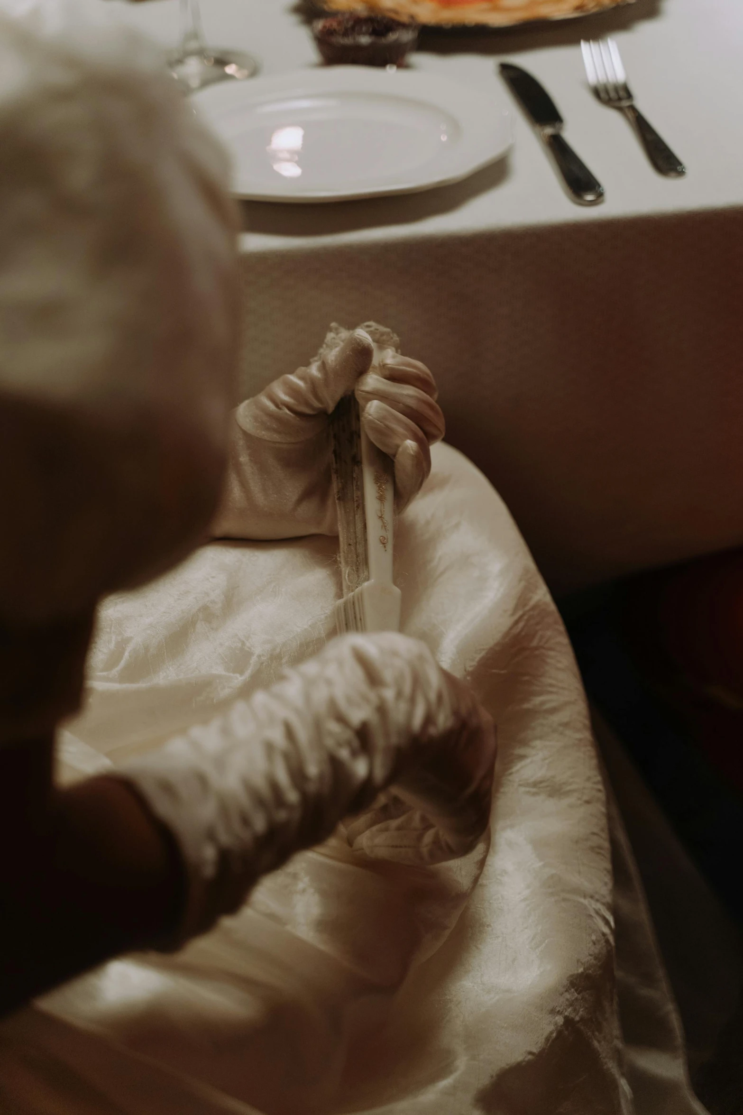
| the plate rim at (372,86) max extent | 27 cm. |
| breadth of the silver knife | 2 cm. |
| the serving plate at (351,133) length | 24 cm. |
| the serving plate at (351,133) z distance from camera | 113 cm. |
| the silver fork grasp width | 2 cm. |
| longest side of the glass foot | 8 cm. |
